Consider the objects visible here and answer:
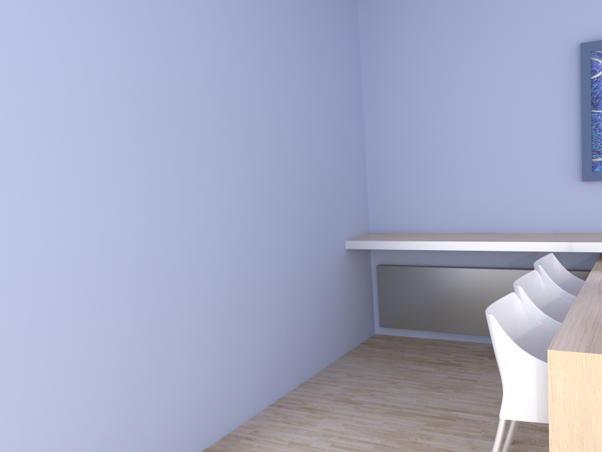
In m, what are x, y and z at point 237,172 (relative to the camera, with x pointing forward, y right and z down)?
(3.56, -0.36, -0.30)

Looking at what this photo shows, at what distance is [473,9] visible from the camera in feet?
14.9

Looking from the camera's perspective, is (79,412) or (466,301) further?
(466,301)

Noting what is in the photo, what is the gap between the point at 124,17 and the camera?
2826mm

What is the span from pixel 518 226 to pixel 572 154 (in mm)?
617

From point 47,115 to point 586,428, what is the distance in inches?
91.3

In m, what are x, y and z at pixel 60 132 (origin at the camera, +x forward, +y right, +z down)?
(2.52, -0.95, -0.37)

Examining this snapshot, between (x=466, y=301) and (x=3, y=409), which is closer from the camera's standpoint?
(x=3, y=409)

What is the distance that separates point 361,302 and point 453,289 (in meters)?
0.71

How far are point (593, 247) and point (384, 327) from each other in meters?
1.77

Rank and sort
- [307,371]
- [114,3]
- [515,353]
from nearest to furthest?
[515,353] < [114,3] < [307,371]

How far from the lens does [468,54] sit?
4.60 metres

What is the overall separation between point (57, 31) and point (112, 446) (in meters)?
1.74

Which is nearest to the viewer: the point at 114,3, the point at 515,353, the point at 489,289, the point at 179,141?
the point at 515,353

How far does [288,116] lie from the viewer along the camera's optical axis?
13.3 feet

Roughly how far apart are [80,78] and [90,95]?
0.08 metres

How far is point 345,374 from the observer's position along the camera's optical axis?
14.1 feet

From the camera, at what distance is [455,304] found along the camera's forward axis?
4781mm

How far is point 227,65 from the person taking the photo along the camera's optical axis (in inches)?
137

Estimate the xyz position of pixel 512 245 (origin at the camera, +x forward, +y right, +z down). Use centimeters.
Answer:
(415, 138, 13)

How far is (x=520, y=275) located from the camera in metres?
4.53

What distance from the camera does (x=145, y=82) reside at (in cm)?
294

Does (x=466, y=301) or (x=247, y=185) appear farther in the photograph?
(x=466, y=301)
